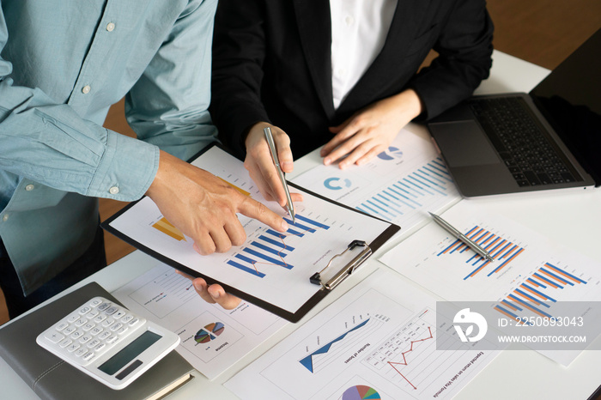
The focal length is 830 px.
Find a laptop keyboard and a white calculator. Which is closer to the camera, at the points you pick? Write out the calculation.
Laptop keyboard: at (521, 142), depth: about 132.4 cm
White calculator: at (108, 342), depth: about 93.2 cm
Compare the depths: 93.2 < 132.4
Closer to the camera: white calculator
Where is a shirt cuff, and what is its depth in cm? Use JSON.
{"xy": [124, 169], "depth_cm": 98.4}
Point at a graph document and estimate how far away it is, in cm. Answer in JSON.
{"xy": [264, 245], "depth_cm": 104.2}
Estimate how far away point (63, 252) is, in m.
1.237
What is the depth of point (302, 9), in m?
1.325
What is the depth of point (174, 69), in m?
1.153
